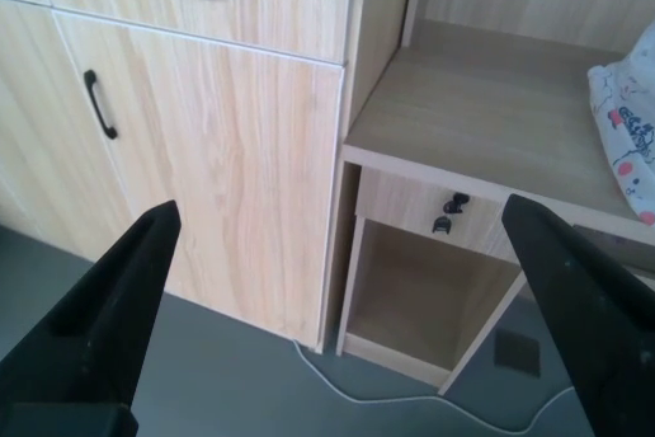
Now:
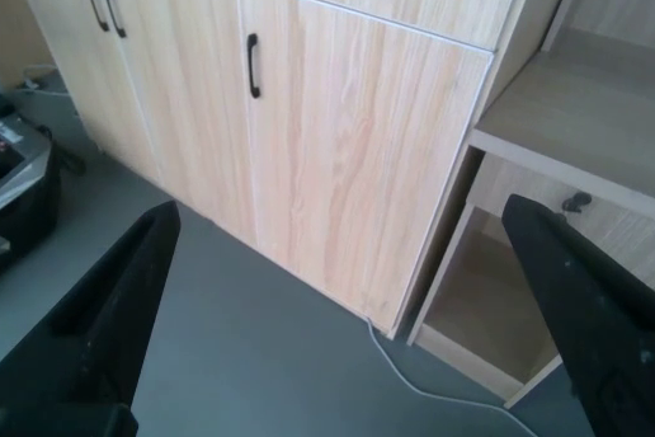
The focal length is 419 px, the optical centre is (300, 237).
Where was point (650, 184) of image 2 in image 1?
[518, 176]
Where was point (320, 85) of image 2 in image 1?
[177, 118]
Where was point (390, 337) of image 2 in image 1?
[318, 351]
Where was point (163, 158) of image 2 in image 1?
[34, 211]
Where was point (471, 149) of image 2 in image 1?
[347, 164]
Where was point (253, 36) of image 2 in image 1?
[90, 73]
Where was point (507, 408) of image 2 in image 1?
[441, 395]
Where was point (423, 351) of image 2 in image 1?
[353, 357]
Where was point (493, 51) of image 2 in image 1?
[342, 64]
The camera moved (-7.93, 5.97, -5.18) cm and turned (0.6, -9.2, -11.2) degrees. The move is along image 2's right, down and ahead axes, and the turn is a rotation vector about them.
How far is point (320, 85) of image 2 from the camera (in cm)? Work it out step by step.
Match in image 1: (177, 118)
Lens distortion: small
Corrected for the turn = (177, 118) rotated by (-0.6, 9.2, 11.2) degrees = (271, 112)
Shift in x = 271 - 320 = -49 px
Pixels from centre = 271 - 300 = -29 px
Depth = (focal length · move right - pixels from centre · move ahead) / shift = (419 · (-7.93) - (-29) · (-5.18)) / (-49) = (-3322.67 - 150.22) / (-49) = -3472.89 / (-49) = 70.9 cm
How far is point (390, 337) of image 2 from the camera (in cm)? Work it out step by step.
Match in image 1: (318, 351)
Lens distortion: small
Corrected for the turn = (318, 351) rotated by (-0.6, 9.2, 11.2) degrees = (363, 366)
Shift in y = 366 - 337 = 29 px
Pixels from centre = 366 - 237 = 129 px
Depth = (focal length · move down - pixels from centre · move ahead) / shift = (419 · 5.97 - 129 · (-5.18)) / 29 = (2501.43 - (-668.22)) / 29 = 3169.65 / 29 = 109.3 cm
